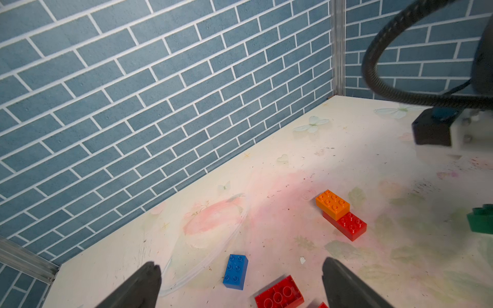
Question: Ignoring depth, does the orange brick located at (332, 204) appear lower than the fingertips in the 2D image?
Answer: nope

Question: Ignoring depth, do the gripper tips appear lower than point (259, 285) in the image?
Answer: nope

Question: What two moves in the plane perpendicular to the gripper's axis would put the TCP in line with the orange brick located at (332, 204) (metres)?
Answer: right: 0.161; down: 0.108

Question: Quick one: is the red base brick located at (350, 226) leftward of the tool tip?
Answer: nope

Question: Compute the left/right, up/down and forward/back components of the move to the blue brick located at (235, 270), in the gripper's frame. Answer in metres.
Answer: left: 0.010; down: 0.201; forward: 0.128

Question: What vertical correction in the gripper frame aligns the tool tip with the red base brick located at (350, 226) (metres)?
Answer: down: 0.126

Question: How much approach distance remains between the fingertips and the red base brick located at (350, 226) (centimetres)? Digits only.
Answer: 14.9

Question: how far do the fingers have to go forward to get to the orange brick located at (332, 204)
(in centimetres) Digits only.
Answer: 18.0

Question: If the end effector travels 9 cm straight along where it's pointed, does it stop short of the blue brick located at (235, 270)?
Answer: yep

